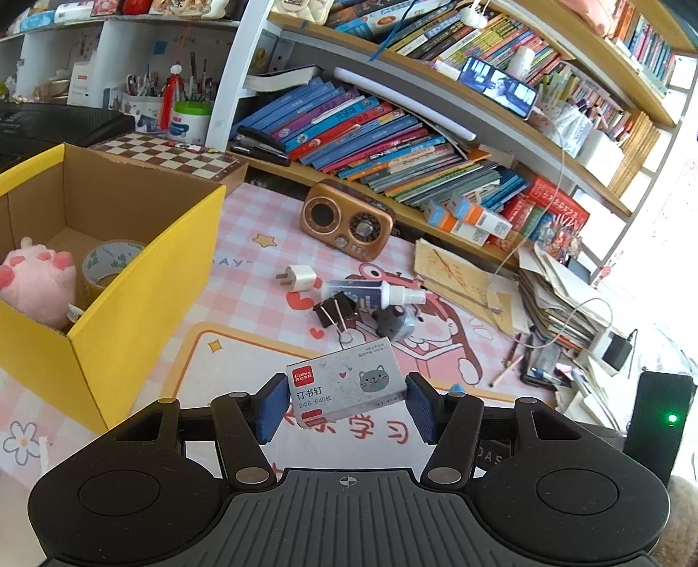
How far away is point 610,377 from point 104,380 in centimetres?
74.0

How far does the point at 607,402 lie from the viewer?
37.1cm

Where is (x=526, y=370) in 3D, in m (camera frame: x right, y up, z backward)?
(0.269, -0.129, -0.430)

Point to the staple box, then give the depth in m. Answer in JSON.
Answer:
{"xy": [343, 387], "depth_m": 0.136}

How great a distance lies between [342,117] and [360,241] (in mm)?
295

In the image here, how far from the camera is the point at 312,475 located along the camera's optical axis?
0.058 meters

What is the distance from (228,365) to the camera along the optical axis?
27.2cm

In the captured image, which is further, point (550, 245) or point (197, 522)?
point (550, 245)

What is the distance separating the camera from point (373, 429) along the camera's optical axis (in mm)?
276

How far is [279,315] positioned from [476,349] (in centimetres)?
27.9

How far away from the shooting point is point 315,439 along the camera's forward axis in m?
0.248

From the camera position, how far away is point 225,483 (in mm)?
57

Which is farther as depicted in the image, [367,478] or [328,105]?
[328,105]

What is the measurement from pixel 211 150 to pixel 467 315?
0.538 metres

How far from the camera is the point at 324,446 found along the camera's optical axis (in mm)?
245

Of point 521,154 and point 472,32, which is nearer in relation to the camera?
point 472,32

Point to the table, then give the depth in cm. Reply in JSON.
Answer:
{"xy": [243, 314], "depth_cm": 32.9}

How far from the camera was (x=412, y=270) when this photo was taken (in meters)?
0.552

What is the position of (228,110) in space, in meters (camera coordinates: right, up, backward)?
(-0.219, 0.319, -0.511)

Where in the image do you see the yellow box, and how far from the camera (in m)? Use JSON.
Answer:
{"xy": [143, 270], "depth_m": 0.175}
